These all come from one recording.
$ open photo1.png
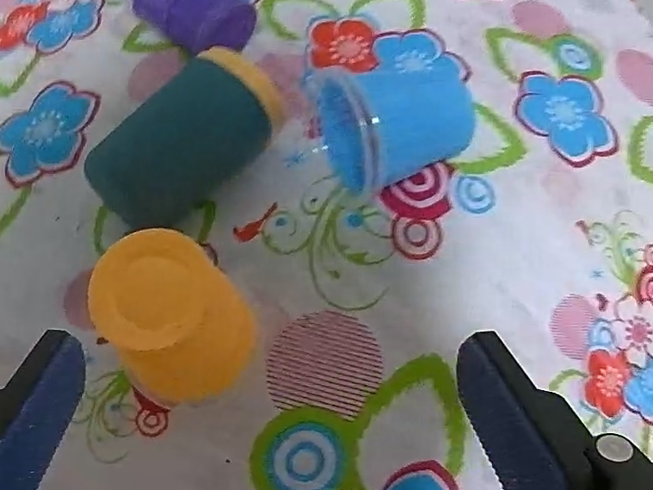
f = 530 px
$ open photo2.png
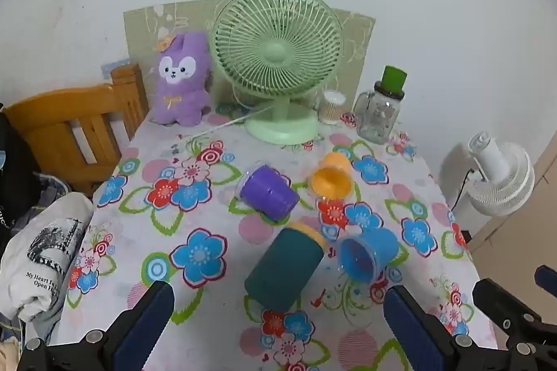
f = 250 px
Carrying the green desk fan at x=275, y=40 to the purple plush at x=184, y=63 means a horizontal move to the left in the frame.
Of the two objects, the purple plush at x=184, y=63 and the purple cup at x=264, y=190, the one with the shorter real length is the purple cup.
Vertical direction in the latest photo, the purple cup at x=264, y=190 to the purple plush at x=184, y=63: up.
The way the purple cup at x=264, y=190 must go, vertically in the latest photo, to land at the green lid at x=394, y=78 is up.
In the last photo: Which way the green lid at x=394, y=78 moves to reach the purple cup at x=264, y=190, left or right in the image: left.
